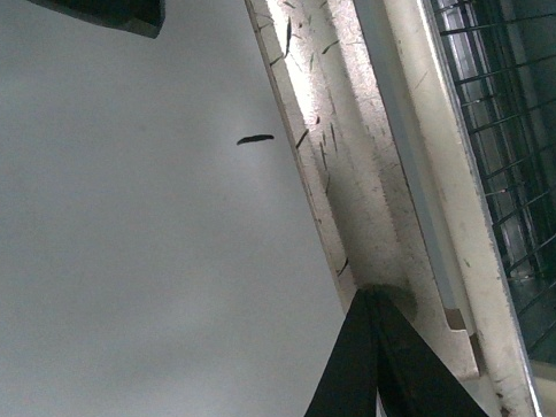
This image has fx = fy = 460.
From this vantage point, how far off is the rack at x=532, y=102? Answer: The rack at x=532, y=102 is at a depth of 0.293 m.
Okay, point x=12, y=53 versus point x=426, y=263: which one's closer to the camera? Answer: Comparing point x=12, y=53 with point x=426, y=263, the nearer to the camera is point x=426, y=263.
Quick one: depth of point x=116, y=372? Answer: The estimated depth of point x=116, y=372 from the camera is 0.208 m.
